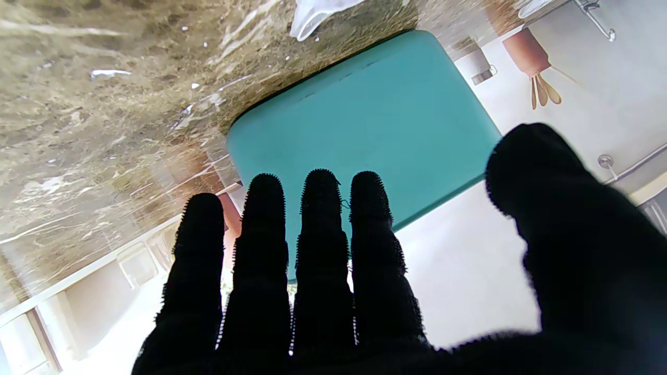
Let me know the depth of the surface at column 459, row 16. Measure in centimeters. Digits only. 31.1
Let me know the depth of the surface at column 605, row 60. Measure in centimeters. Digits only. 63.7
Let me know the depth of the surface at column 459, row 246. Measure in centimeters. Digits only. 61.1
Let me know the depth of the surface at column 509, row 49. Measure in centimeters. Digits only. 63.9
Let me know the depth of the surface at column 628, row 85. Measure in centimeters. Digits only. 63.2
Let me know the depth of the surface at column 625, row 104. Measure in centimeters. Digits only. 62.8
